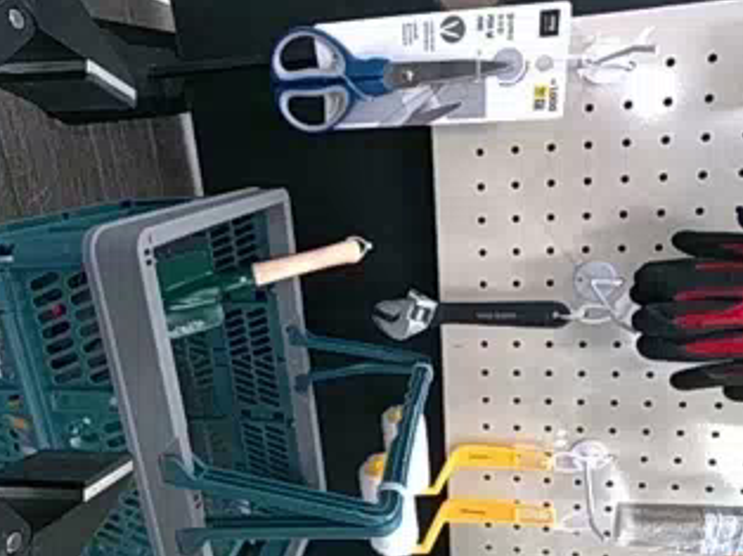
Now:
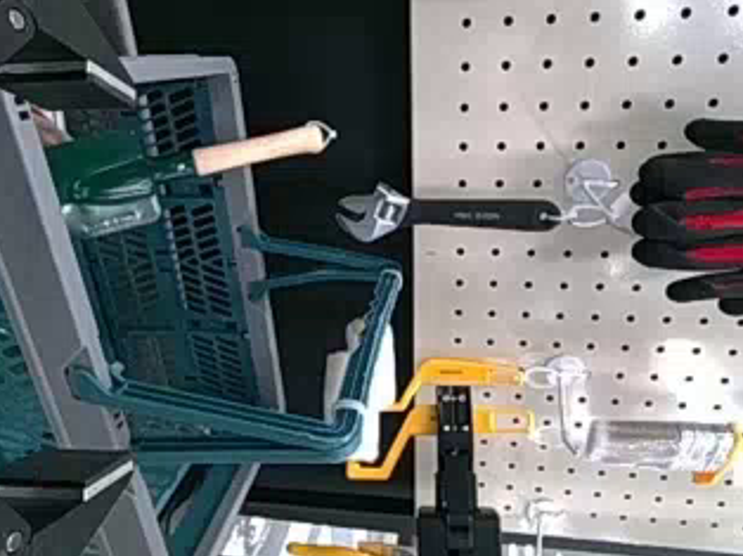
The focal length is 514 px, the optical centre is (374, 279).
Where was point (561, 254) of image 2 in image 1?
[577, 345]
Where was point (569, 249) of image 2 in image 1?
[584, 340]
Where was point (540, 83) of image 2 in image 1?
[546, 199]
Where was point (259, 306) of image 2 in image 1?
[304, 397]
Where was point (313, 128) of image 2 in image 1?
[352, 242]
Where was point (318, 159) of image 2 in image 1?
[356, 269]
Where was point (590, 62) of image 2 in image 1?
[588, 181]
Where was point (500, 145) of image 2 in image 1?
[515, 251]
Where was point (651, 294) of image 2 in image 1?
[664, 381]
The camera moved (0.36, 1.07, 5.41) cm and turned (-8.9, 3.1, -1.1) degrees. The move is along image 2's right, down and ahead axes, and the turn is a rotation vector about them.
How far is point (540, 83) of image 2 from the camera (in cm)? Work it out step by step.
In image 1: (546, 199)
Lens distortion: small
With the camera's turn undone = (546, 199) rotated by (8.9, -3.1, 1.1) degrees = (523, 120)
Disparity in y = 120 - 83 = 37 px
Pixels from centre = 120 - 279 = -159 px
Depth = (focal length * move down - pixels from centre * move ahead) / disparity = (514 * 1.07 - (-159) * 5.41) / 37 = (549.98 - (-860.19)) / 37 = 1410.17 / 37 = 38.1 cm
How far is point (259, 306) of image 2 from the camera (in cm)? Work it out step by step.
In image 1: (304, 397)
Lens distortion: small
With the camera's turn undone = (304, 397) rotated by (8.9, -3.1, 1.1) degrees = (276, 314)
Disparity in x = 276 - 259 = 17 px
Pixels from centre = 276 - 374 = -98 px
Depth = (focal length * move right - pixels from centre * move ahead) / disparity = (514 * 0.36 - (-98) * 5.41) / 17 = (185.04 - (-530.18)) / 17 = 715.22 / 17 = 42.1 cm
